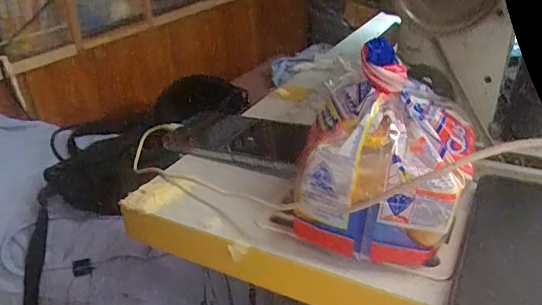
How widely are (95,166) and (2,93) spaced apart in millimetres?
267

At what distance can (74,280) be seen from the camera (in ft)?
2.158

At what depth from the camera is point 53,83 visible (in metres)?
0.905

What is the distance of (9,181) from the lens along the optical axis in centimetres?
72.3

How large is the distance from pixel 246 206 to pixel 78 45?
26.81 inches

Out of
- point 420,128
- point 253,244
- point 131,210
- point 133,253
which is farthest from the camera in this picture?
point 133,253

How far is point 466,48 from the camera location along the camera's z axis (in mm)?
434

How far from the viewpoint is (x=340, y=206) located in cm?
31.5

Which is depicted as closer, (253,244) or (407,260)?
(407,260)

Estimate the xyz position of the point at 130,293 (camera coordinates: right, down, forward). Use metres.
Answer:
(-0.190, 0.190, 0.641)

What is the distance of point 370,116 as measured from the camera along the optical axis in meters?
0.306

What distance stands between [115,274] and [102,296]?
34 mm

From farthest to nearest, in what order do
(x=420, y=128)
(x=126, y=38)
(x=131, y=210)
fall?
1. (x=126, y=38)
2. (x=131, y=210)
3. (x=420, y=128)

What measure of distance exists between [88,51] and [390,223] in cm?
78.3

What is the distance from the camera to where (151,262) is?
0.656m

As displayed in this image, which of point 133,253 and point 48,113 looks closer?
point 133,253

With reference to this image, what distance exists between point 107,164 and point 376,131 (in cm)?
48.0

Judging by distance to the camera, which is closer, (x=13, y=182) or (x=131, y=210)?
(x=131, y=210)

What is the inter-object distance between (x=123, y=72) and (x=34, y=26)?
0.170 meters

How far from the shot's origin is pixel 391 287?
0.303m

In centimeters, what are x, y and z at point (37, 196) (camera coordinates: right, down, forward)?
(-34.3, 6.4, 69.6)

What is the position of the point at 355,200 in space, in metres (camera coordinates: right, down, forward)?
(0.056, 0.031, 0.310)

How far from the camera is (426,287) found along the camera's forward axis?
303mm
